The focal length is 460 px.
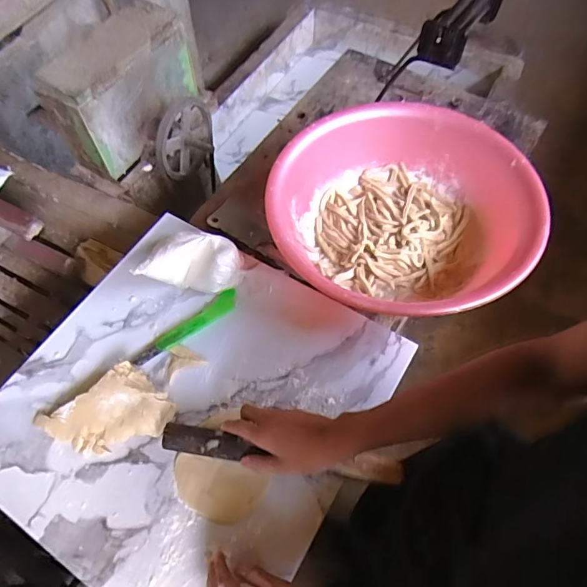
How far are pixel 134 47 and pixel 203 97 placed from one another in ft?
0.959

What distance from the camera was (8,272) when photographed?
1.273 m

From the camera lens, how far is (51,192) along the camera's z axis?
3.876 feet

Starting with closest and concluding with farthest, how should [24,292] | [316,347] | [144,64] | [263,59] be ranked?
[316,347] → [144,64] → [24,292] → [263,59]

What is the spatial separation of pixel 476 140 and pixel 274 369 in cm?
54.1

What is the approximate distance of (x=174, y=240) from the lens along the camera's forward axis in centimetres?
73.0

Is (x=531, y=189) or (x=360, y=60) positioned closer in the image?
(x=531, y=189)

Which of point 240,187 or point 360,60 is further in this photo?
point 360,60

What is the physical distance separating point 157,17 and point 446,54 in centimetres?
70.0

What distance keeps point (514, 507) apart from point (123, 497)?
18.87 inches

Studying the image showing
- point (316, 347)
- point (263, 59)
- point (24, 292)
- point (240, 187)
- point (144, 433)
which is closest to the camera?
point (144, 433)

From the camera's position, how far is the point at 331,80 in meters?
1.053

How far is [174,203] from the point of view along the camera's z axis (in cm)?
125.3

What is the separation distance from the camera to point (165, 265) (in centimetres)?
71.8

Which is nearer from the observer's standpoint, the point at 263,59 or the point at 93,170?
the point at 93,170

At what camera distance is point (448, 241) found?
0.790m

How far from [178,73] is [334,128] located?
564mm

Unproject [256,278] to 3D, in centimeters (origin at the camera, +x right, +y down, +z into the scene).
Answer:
(-6.1, -2.4, 74.6)

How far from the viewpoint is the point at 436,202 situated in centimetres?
85.3

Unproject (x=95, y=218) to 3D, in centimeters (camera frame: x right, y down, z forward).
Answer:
(-50.3, -18.9, 116.1)

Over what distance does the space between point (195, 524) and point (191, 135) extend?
35.66 inches

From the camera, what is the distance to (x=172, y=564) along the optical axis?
56.4cm

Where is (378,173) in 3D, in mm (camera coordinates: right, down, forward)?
(165, -233, 893)
